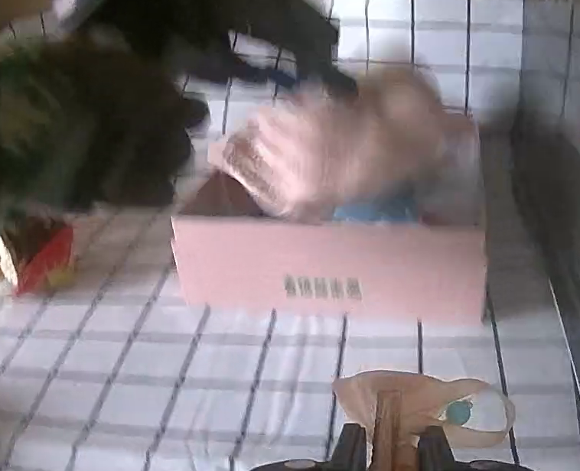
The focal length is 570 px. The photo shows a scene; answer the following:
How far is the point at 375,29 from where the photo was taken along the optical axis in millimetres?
476

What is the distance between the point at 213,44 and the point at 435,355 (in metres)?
0.210

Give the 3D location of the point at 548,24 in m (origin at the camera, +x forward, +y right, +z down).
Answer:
(0.344, 0.168, -0.150)

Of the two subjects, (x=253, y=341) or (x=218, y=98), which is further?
(x=218, y=98)

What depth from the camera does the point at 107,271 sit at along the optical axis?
442 mm

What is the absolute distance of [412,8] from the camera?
448mm

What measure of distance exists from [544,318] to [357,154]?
15.6 centimetres

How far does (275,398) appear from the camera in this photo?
0.308m

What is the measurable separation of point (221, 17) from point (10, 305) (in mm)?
295

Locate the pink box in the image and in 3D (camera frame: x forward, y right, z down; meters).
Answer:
[332, 278], at (0.345, 0.026, 0.026)

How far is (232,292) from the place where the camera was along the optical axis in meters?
0.373

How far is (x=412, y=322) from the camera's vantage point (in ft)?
1.137

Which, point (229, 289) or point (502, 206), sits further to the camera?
point (502, 206)

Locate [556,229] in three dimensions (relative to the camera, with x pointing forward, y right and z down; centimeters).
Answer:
(33.4, 16.7, -0.7)

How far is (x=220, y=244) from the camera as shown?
0.355 m

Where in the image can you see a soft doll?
(420, 401)

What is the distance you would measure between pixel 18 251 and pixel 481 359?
328 mm

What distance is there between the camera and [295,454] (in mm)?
272

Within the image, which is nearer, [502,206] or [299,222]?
[299,222]
